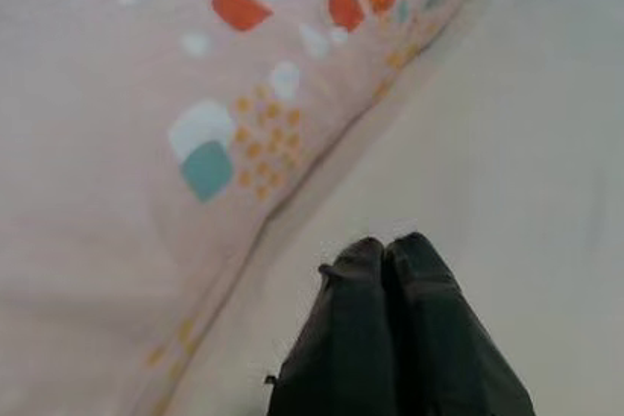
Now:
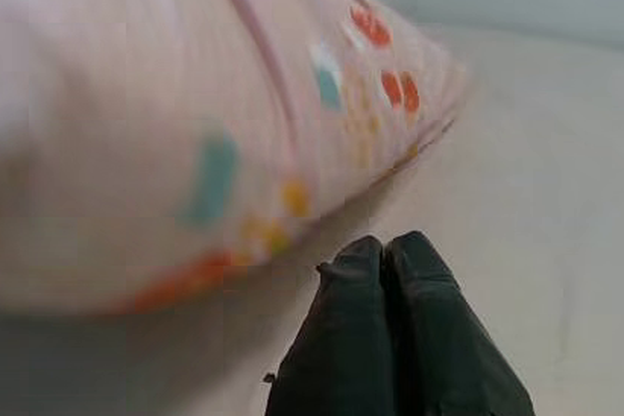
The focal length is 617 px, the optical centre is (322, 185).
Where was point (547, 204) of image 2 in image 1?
[575, 98]
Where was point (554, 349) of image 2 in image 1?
[574, 246]
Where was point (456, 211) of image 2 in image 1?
[478, 100]
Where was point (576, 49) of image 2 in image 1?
out of view
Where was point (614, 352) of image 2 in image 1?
out of view
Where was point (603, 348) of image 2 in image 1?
out of view
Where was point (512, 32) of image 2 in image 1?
out of view
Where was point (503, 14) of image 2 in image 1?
out of view
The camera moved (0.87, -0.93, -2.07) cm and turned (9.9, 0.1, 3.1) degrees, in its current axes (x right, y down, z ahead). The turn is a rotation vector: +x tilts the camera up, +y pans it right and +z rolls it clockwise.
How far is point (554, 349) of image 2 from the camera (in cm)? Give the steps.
Match in image 1: (574, 246)
Lens distortion: small
Corrected for the turn = (574, 246) rotated by (-9.9, -0.1, -3.1) degrees = (586, 342)
Shift in x = 586 - 554 = 32 px
Pixels from centre = 586 - 322 = 264 px
Depth = (focal length · move right - pixels from centre · move ahead) / shift = (617 · 0.87 - 264 · (-2.07)) / 32 = (536.79 - (-546.48)) / 32 = 1083.27 / 32 = 33.9 cm
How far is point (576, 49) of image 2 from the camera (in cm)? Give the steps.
Match in image 1: out of view, so can't triangulate
Estimated depth ≈ 80.3 cm
